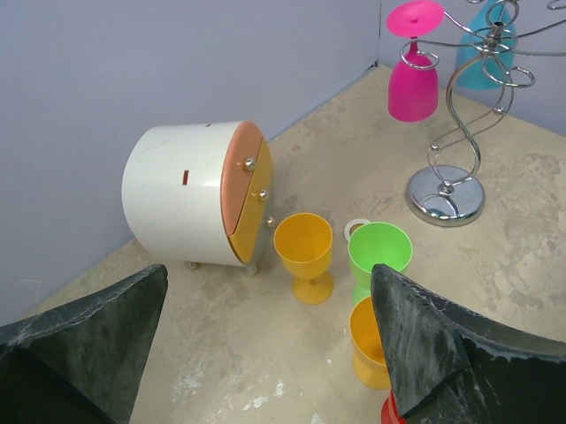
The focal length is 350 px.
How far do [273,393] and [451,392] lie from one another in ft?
1.659

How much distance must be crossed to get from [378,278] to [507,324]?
519mm

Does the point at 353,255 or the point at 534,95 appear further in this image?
the point at 534,95

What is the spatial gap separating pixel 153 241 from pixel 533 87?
85.0cm

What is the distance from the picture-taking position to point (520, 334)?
0.254 ft

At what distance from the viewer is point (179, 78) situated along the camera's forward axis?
650 mm

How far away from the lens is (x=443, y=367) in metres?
0.083

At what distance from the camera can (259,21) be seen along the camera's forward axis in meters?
0.700

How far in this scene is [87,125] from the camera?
1.918ft

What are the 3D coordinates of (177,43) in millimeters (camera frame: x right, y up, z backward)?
(-198, 308, -613)

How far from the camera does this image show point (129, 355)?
112 millimetres

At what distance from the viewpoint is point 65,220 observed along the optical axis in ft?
2.113

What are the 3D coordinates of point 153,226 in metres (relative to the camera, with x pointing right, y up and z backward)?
(-0.204, -0.018, -0.523)

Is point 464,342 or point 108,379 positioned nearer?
point 464,342

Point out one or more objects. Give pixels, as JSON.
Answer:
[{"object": "wine glass rack", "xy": [447, 189]}, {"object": "pink glass", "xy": [413, 84]}]

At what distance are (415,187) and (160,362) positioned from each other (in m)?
0.573

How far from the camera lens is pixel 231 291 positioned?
0.640 metres

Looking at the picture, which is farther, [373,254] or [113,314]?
[373,254]
